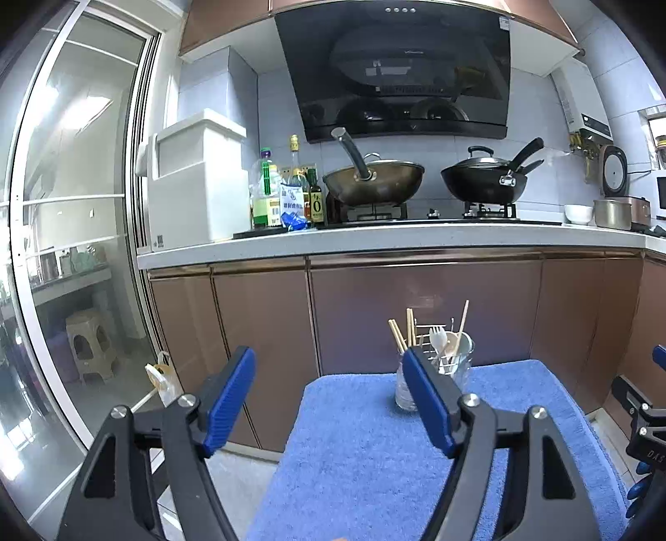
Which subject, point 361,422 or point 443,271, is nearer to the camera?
point 361,422

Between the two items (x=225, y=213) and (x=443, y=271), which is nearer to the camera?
(x=443, y=271)

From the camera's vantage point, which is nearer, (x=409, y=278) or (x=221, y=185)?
(x=409, y=278)

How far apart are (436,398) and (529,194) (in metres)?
1.256

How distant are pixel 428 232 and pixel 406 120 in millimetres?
669

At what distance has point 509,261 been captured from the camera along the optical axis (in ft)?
1.507

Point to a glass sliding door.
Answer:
(67, 250)

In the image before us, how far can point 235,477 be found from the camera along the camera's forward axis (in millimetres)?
679

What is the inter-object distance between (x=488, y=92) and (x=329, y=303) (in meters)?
0.997

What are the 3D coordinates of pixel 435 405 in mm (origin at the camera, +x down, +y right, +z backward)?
(44, 37, -77)

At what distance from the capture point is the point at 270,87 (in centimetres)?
94.8

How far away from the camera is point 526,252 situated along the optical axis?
0.445m

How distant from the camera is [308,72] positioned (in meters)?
0.693

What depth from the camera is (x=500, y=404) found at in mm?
378

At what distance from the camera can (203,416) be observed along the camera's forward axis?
68 mm

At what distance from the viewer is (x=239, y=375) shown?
0.098 metres

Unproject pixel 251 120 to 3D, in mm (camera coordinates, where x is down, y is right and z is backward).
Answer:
(-701, -343, -928)

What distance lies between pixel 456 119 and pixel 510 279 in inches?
28.88
